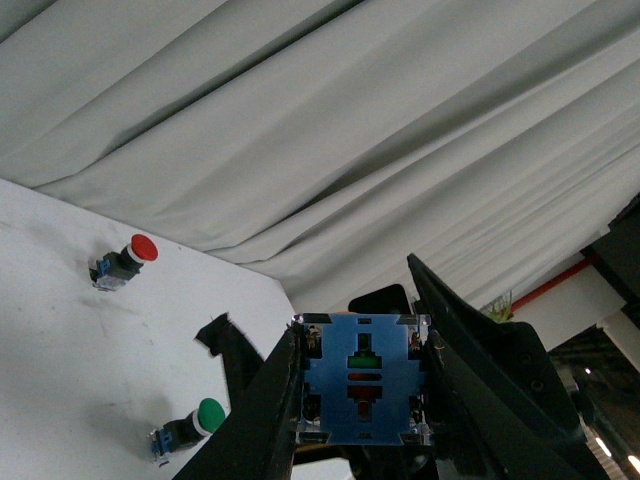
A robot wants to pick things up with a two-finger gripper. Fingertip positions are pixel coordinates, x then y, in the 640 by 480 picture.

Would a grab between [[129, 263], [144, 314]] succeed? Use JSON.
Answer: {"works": false, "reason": "finger_hits_object"}

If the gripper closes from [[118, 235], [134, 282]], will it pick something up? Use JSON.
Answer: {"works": true}

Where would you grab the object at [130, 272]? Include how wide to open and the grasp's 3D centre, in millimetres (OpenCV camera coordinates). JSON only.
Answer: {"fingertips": [[111, 240], [145, 277]], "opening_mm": 59, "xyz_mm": [-232, 16, 480]}

